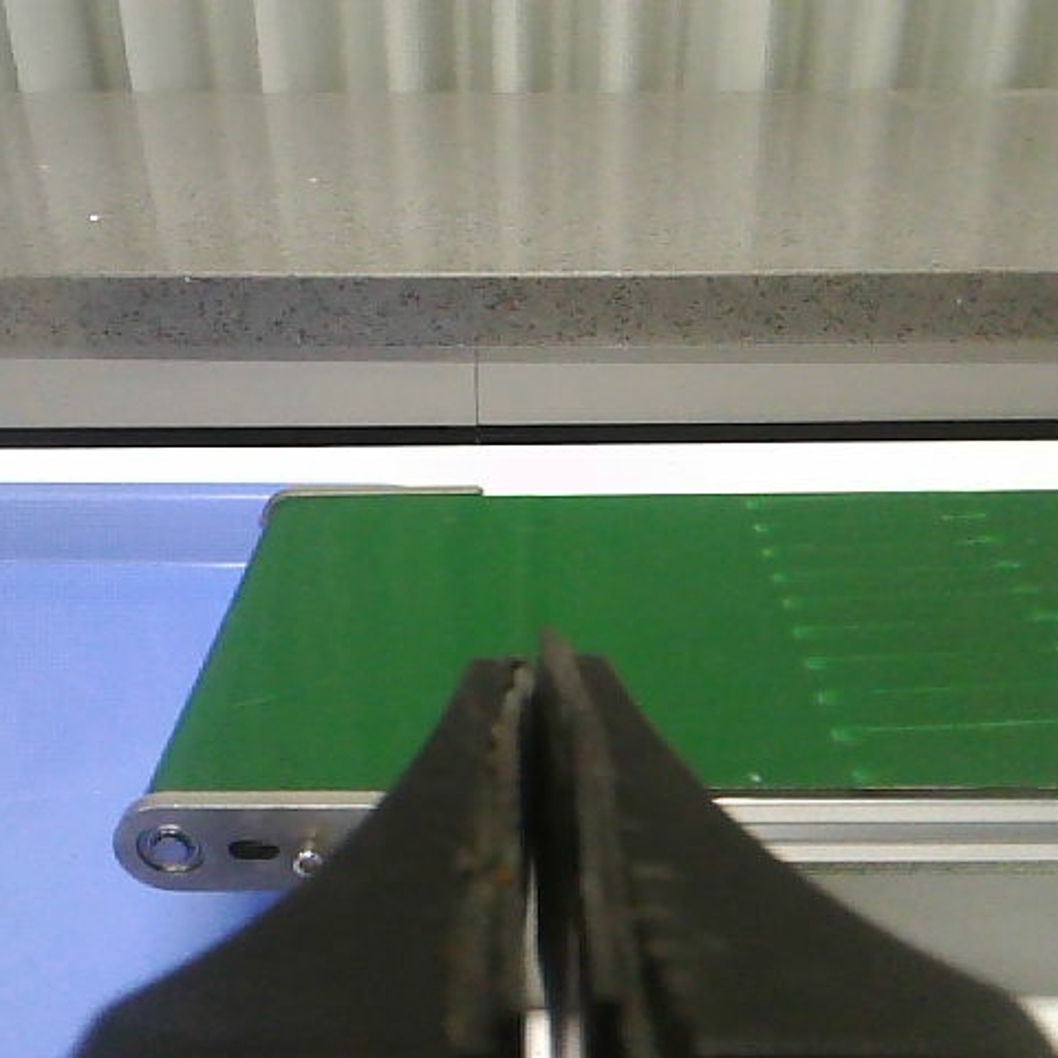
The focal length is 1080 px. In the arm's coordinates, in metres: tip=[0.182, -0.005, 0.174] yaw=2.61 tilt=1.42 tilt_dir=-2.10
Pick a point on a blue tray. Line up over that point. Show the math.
Blue tray: pixel (20, 629)
Spot straight below the gripper: below the image
Gap right in the image ≈ -0.199 m
Gap up in the image ≈ 0.265 m
Image right, in the arm's axes = (cos(yaw), sin(yaw)) = (cos(2.61), sin(2.61)) = (-0.862, 0.507)
Image up, in the arm's axes = (-sin(yaw), cos(yaw)) = (-0.507, -0.862)
Move = gap right × image right + gap up × image up = -0.199 × (-0.862, 0.507) + 0.265 × (-0.507, -0.862) = (0.037, -0.329) m
Target = tip + move = (0.182, -0.005) + (0.037, -0.329) = (0.219, -0.334) m
Length of the move = √(0.037² + (-0.329)²) = 0.331 m
Already lined up (within 0.02 m)? 0.331 ≥ 0.02, so no
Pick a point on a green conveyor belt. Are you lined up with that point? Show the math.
Green conveyor belt: pixel (882, 640)
Spot straight below the gripper: below the image
Gap right in the image ≈ 0.101 m
Gap up in the image ≈ 0.163 m
Image right, in the arm's axes = (cos(yaw), sin(yaw)) = (cos(2.61), sin(2.61)) = (-0.862, 0.507)
Image up, in the arm's axes = (-sin(yaw), cos(yaw)) = (-0.507, -0.862)
Move = gap right × image right + gap up × image up = 0.101 × (-0.862, 0.507) + 0.163 × (-0.507, -0.862) = (-0.170, -0.089) m
Target = tip + move = (0.182, -0.005) + (-0.170, -0.089) = (0.012, -0.094) m
Length of the move = √((-0.170)² + (-0.089)²) = 0.192 m
Lined up (within 0.02 m)? 0.192 ≥ 0.02, so no
